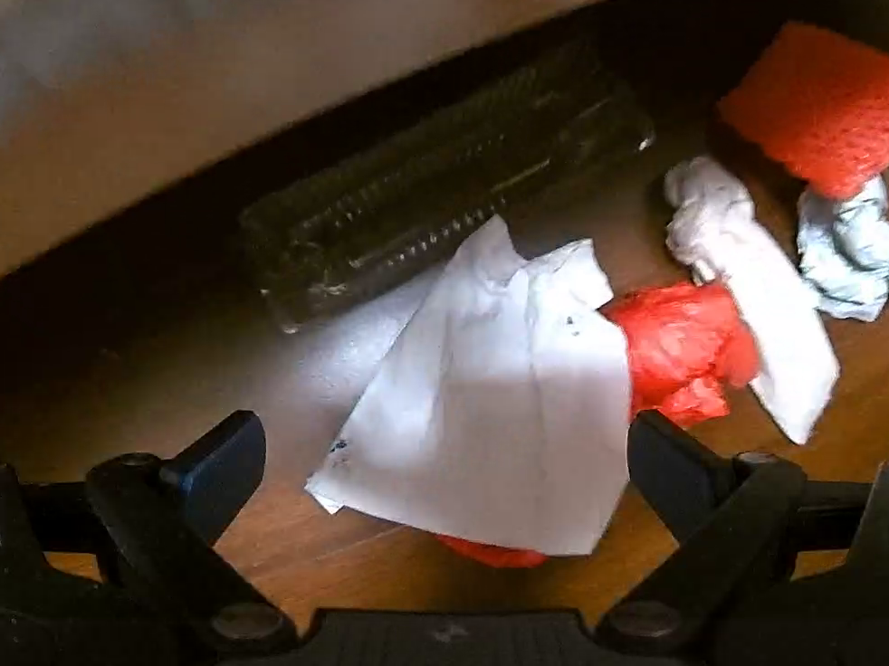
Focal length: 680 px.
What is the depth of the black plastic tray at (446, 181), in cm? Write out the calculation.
Real span ≈ 19.7 cm
Edge pixels: (253, 282), (630, 88)
Apparent span = √((630 - 253)² + (282 - 88)²) = 424 px
Depth = focal length · real span / apparent span = 680 · 19.7 / 424 = 31.6 cm
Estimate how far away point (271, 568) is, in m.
0.30
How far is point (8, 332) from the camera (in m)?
0.28
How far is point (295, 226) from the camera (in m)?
0.30
